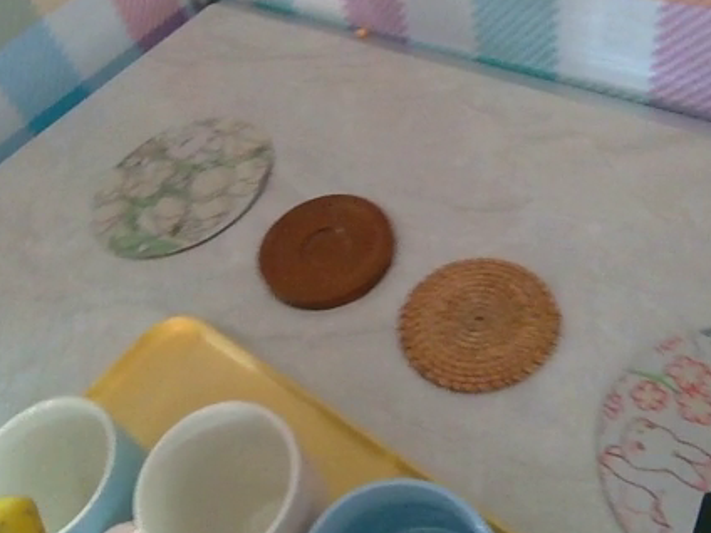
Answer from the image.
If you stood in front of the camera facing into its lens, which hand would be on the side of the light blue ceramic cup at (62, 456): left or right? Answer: Right.
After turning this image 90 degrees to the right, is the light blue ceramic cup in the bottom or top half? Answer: Top.
